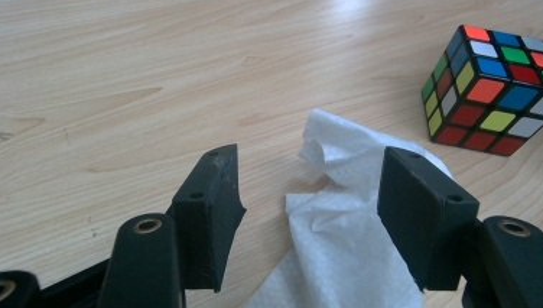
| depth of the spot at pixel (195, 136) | 198 millimetres. |
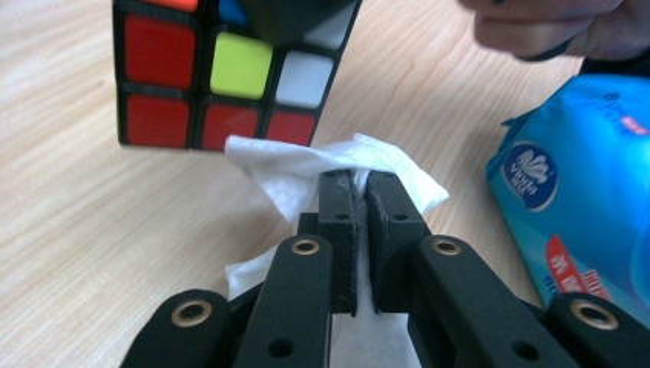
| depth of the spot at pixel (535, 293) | 163 millimetres. |
